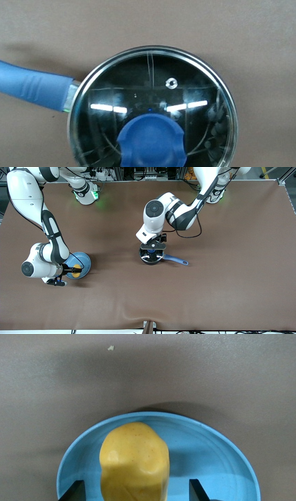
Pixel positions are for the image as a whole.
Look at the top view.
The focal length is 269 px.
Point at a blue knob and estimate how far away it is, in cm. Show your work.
Position in the image: (151, 147)
Endpoints: (121, 151), (184, 146)
Span in the image = √((184 - 121)² + (151 - 146)²) = 63 px
Real span ≈ 5.5 cm
Depth = focal length × real span / span in the image = 269 × 5.5 / 63 = 23.5 cm
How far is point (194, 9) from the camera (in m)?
0.334
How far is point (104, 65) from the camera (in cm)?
26.1
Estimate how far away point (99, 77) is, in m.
0.266
